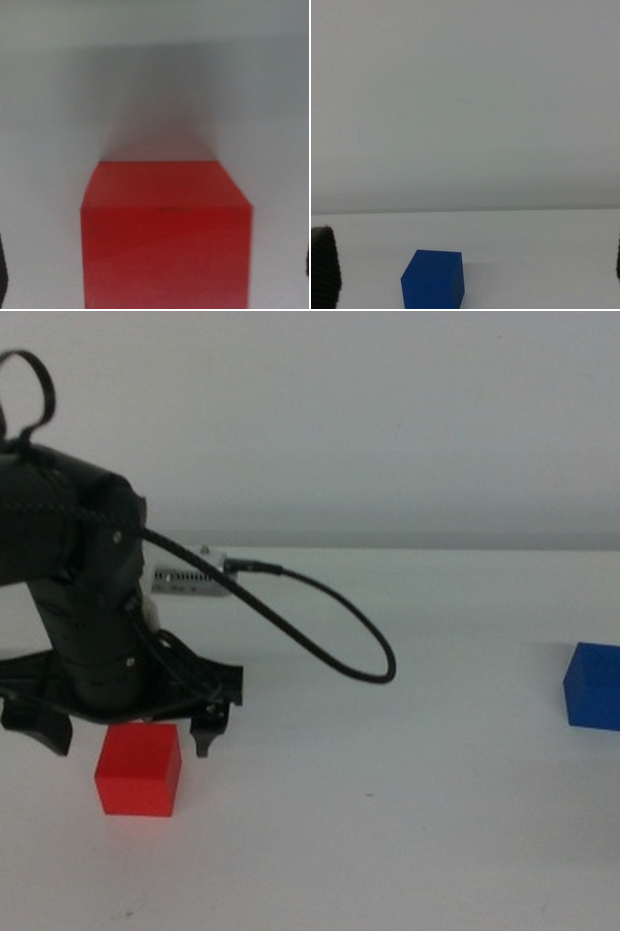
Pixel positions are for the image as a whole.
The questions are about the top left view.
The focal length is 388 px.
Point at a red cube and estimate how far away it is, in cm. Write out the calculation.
Position in the image: (164, 232)
Edge pixels: (82, 235), (250, 235)
Size in pixels = 250 - 82 = 168 px
Physical size ≈ 4.7 cm
Distance from the camera = focal length · physical size / size in pixels = 388 · 4.7 / 168 = 10.9 cm
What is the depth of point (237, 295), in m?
0.11
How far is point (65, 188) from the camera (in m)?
0.16
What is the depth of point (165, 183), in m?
0.13
